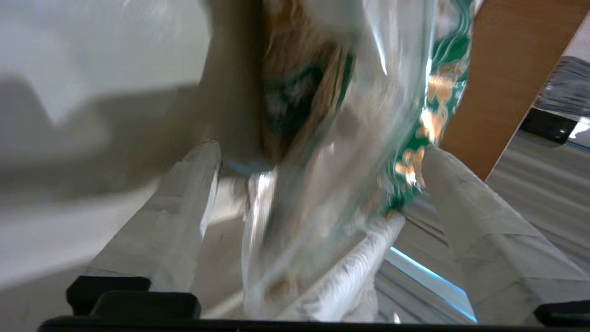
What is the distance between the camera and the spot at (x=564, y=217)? Estimated at 1830 mm.
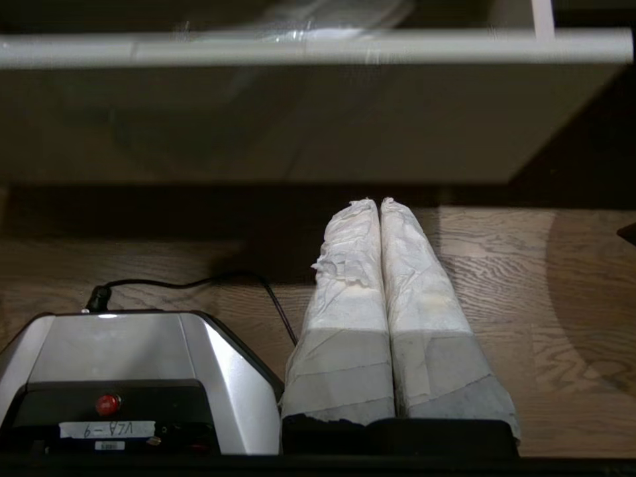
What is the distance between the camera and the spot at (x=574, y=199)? Estimated at 828 mm.
